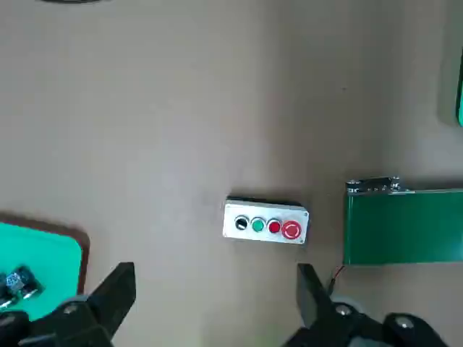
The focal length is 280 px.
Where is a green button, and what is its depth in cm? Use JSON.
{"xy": [257, 224], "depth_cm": 56.0}
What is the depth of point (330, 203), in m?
0.631
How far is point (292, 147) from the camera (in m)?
0.610
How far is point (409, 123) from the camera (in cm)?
60.2
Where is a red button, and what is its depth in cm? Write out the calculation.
Position in the image: (291, 228)
Edges: (282, 229), (301, 229)
Apparent size = 301 − 282 = 19 px
Actual size ≈ 3.7 cm
Distance from the camera = focal length × actual size ÷ apparent size = 280 × 3.7 ÷ 19 = 54.5 cm
